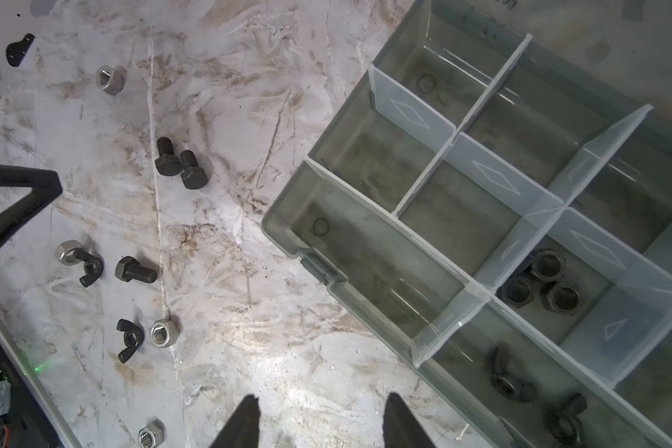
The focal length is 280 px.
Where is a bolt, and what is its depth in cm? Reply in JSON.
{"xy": [128, 269], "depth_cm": 28.2}
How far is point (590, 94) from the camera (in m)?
0.173
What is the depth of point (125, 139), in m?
0.310
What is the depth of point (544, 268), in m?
0.201
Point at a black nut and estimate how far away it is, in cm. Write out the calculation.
Location: (560, 297)
Opposite edges: (559, 313), (564, 282)
Span in pixels = sqrt((564 - 559)^2 + (313 - 282)^2) = 31 px
Real span: about 2.1 cm
Depth = focal length * real span / span in pixels = 280 * 2.1 / 31 = 19.0 cm
